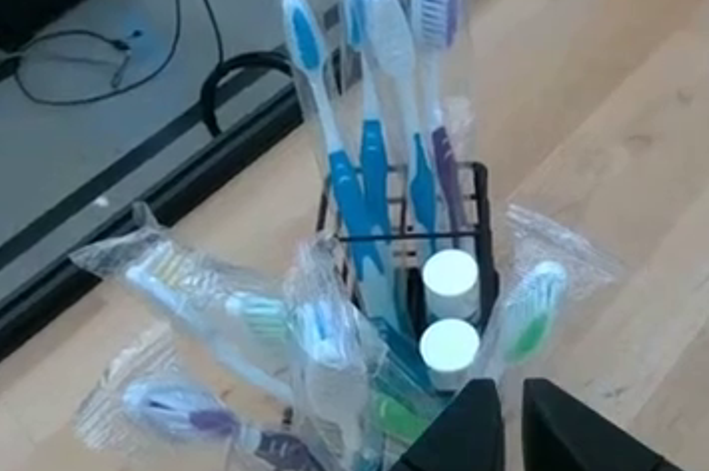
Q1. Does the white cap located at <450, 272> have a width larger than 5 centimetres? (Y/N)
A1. N

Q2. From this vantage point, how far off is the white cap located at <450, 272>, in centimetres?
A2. approx. 25.6 centimetres

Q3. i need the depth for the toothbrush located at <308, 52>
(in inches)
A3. approx. 9.2 inches

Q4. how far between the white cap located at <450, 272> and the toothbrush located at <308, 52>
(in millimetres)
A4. approx. 97 millimetres

